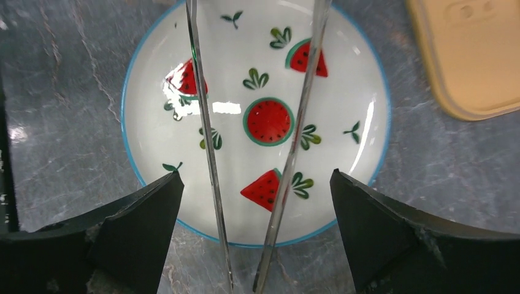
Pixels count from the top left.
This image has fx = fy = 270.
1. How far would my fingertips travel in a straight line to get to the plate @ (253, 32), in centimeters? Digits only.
12.9
